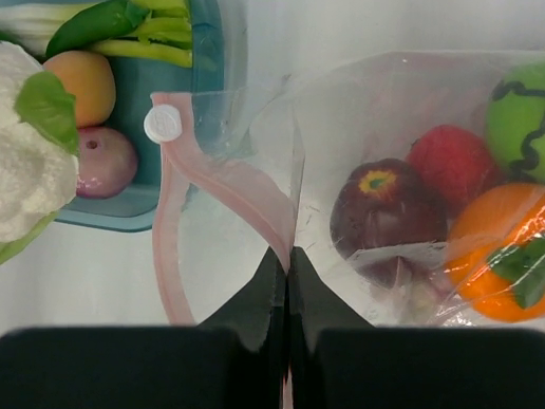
Find the depth of the point at x=153, y=155.

That's 0.437m.

Say the depth of the point at x=418, y=284.

Estimated at 0.290m.

The point at x=41, y=185 vs the point at x=444, y=171, which is nearer the lens?

The point at x=41, y=185 is in front.

